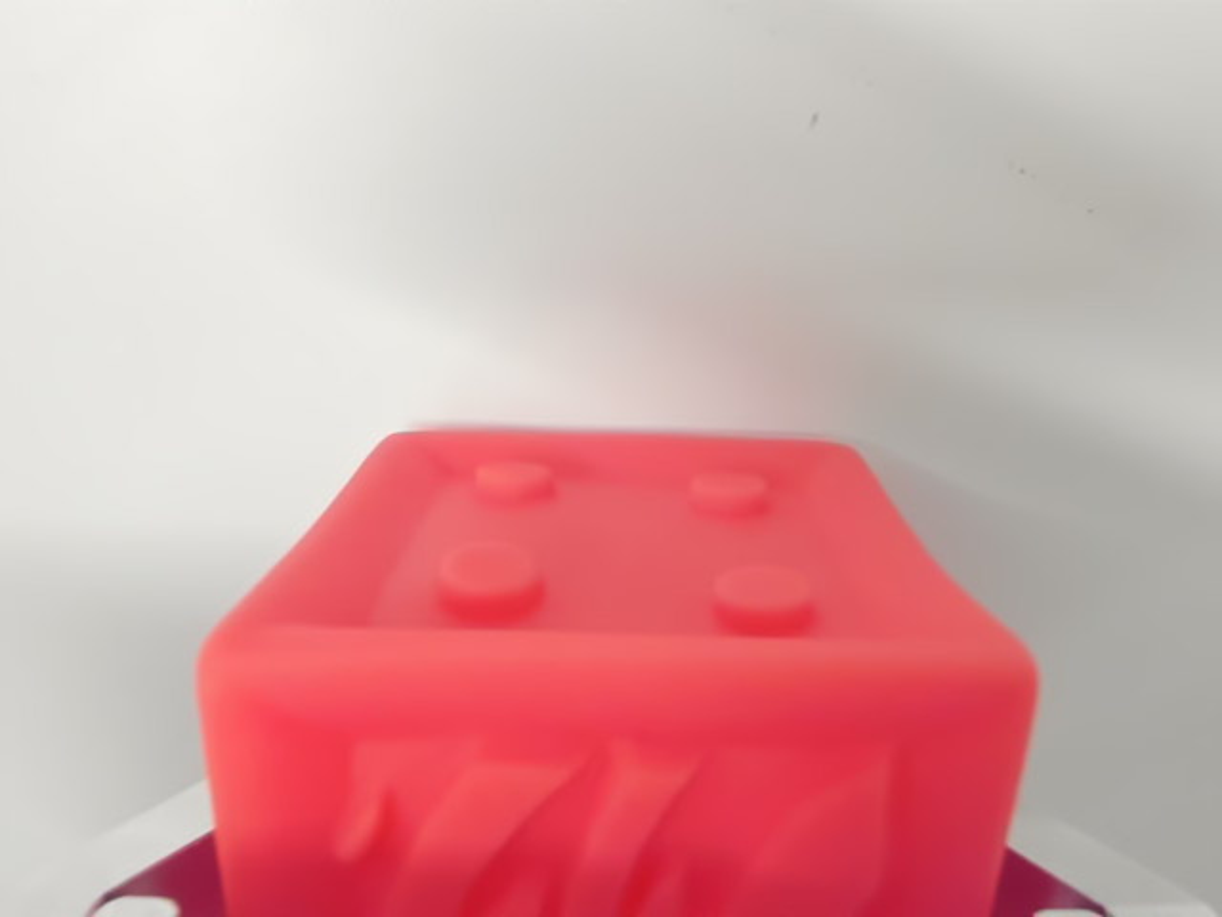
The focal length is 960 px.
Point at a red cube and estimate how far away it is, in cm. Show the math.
Position in the image: (558, 673)
Opposite edges: (201, 674), (1033, 674)
Size in the image = 1033 − 201 = 832 px
Actual size ≈ 5.7 cm
Distance = focal length × actual size / size in the image = 960 × 5.7 / 832 = 6.6 cm
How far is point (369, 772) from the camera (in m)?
0.067
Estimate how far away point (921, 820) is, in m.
0.070
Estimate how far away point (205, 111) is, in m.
0.105
